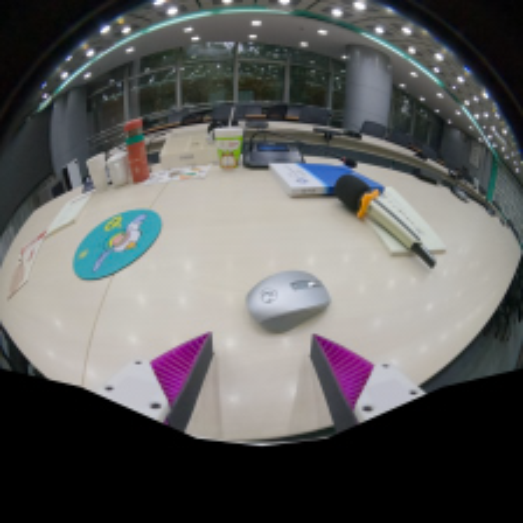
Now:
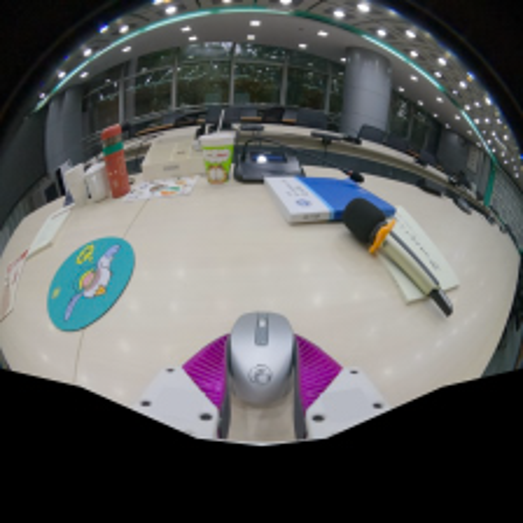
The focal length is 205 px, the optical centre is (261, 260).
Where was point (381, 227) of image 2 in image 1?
[365, 194]
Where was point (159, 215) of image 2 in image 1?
[180, 193]
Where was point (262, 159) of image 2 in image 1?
[267, 149]
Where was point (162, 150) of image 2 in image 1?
[178, 142]
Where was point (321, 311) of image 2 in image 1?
[315, 253]
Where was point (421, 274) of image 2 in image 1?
[402, 231]
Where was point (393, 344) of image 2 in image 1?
[379, 282]
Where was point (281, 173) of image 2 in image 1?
[284, 161]
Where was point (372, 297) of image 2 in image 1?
[359, 248]
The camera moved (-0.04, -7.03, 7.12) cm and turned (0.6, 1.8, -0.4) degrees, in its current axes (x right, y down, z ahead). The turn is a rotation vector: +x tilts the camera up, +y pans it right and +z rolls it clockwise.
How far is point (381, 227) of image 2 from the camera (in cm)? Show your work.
Match in image 1: (365, 194)
Lens distortion: too large to triangulate
Depth: about 29.6 cm
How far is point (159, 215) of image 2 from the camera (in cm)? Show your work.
Match in image 1: (180, 193)
Lens distortion: too large to triangulate
Depth: about 38.9 cm
